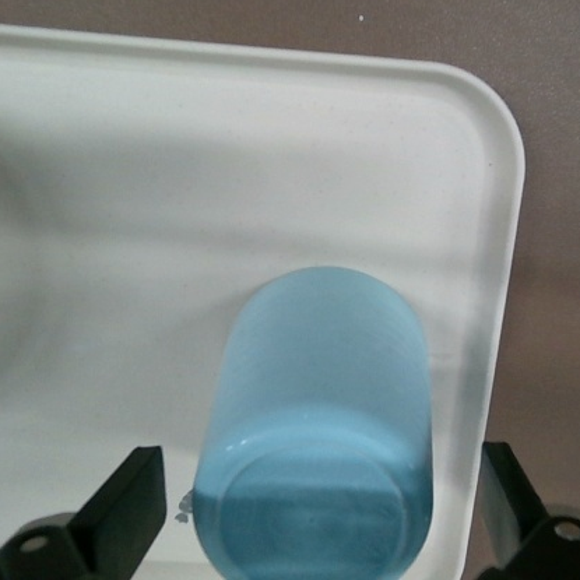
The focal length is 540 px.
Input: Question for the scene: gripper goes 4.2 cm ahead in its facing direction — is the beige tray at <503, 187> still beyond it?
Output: no
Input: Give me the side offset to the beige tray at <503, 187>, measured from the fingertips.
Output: Looks like 6.0 cm right.
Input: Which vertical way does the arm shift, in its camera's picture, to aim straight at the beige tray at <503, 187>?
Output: Up, in the camera frame.
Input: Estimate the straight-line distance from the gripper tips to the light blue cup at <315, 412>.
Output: approx 5.3 cm
